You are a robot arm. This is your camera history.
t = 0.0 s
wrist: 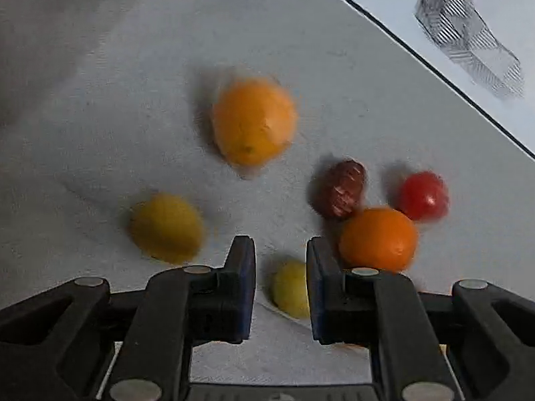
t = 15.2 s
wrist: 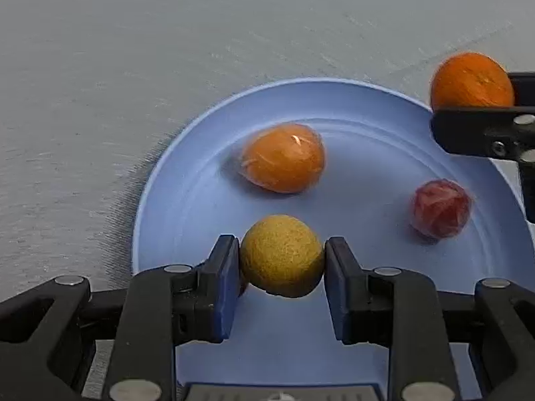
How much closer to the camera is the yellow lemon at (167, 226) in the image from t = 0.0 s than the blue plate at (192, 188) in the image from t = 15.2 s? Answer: 5.6 cm
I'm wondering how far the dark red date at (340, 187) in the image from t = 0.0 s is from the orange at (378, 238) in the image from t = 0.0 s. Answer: approx. 3.3 cm
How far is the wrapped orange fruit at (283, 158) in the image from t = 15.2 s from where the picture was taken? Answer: approx. 24.0 cm
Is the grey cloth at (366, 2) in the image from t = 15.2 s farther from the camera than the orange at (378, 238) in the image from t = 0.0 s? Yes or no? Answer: yes
